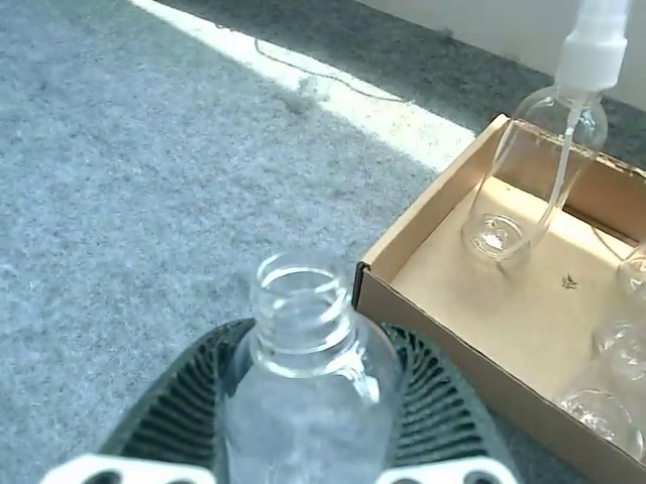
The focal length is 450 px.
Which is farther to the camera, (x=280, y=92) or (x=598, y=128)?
(x=280, y=92)

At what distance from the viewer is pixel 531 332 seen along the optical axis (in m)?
0.23

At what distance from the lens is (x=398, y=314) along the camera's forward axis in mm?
206

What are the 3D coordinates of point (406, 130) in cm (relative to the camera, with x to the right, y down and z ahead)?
(5.2, -8.2, 33.2)

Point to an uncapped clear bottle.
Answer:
[303, 393]

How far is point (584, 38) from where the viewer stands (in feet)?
0.57

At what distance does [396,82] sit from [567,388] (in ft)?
0.85

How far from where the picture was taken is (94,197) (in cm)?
27.7

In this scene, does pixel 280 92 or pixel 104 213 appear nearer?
pixel 104 213

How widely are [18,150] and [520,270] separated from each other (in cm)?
32.5

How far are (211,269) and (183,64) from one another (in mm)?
210

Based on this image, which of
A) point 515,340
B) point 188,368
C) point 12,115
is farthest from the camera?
point 12,115

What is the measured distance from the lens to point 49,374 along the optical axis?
0.686 ft

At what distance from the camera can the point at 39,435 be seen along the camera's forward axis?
0.19 metres

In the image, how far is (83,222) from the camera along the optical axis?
26.5 cm

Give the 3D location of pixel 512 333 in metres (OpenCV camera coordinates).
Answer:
(0.090, 0.046, 0.230)

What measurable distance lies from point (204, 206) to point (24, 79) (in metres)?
0.20

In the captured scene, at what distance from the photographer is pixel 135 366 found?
21.3 cm
